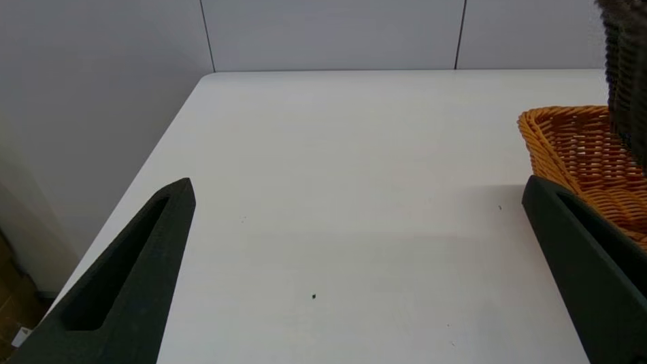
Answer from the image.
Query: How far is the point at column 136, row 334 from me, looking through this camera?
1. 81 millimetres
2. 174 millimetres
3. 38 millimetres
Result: 1.
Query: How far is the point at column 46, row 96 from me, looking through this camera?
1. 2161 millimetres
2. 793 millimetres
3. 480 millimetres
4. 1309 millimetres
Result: 2.
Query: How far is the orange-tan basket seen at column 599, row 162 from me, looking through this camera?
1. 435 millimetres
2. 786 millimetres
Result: 1.
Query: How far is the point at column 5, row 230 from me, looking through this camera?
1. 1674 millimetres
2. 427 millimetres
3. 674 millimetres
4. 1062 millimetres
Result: 4.
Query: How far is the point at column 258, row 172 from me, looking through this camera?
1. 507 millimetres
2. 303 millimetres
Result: 1.
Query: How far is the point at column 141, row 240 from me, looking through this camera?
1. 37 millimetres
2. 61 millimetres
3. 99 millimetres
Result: 3.
